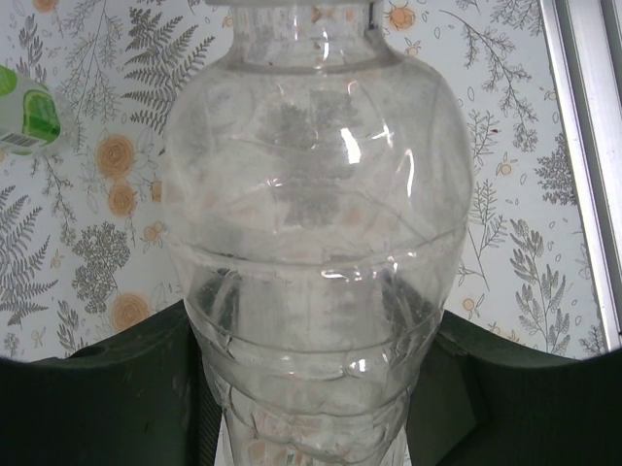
Query: Please identify which of the point at column 475, row 222 and the point at column 135, row 75 is nearest the camera.
Result: The point at column 475, row 222
Query: Let me know whether the point at column 80, row 328 is farther from the camera than 33 inches.
Result: No
Query: Estimate the camera's range to the point at column 457, row 121.
Result: 11.7 inches
Query: quick q: the point at column 157, row 107 under 20 inches from the cam?
Result: Yes
Query: distance the point at column 135, row 75 and the point at column 308, row 155
Result: 7.3 inches
Query: How far into the scene is the point at column 308, row 155, counting from the camera?
Result: 11.9 inches
Query: Quick one: depth of the point at column 428, row 20?
Result: 11.8 inches
Query: From the point at column 157, row 107, how far is the point at column 428, row 20?
Result: 9.5 inches
